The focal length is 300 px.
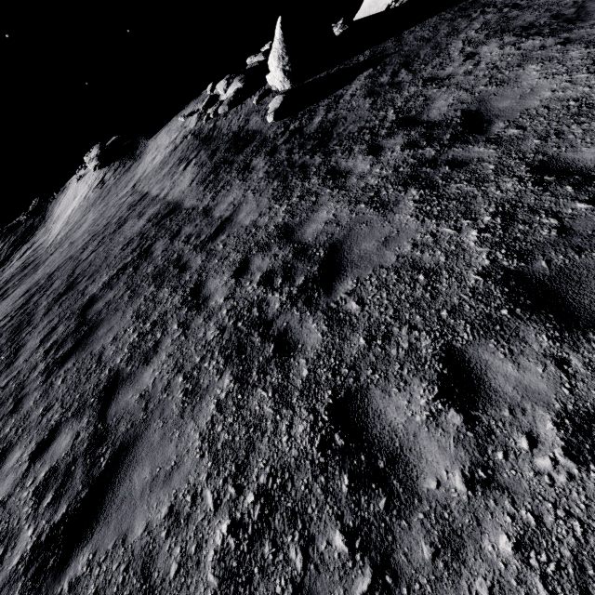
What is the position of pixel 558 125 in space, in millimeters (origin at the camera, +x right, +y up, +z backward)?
(3897, 2577, -4445)

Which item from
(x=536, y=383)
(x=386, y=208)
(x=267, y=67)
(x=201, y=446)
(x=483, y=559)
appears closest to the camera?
(x=483, y=559)

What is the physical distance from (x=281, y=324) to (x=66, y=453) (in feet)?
11.6

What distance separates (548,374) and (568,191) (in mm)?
2509

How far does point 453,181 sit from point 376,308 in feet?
8.67

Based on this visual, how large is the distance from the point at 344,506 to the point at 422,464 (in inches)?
27.0

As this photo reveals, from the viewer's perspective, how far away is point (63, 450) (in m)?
4.26

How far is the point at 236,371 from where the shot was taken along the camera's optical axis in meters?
3.84

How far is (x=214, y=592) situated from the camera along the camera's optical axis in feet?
7.52

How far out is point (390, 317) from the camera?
3.36 meters

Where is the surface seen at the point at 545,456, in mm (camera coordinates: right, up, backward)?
(1669, -1074, -2004)

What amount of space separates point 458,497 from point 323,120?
10.3 metres

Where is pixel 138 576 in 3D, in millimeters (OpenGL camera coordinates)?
(-1403, -2458, -2617)

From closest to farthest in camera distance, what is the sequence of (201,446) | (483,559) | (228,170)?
1. (483,559)
2. (201,446)
3. (228,170)

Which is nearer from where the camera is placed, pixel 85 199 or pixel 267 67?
pixel 267 67

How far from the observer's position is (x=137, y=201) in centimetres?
1361

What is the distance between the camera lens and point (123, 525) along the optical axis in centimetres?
302

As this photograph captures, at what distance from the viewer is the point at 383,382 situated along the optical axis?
9.41ft

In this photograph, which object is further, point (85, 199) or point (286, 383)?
point (85, 199)

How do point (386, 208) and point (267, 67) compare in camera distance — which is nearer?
point (386, 208)

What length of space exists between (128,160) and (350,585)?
25540mm

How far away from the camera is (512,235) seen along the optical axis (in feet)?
11.2

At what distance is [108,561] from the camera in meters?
2.84
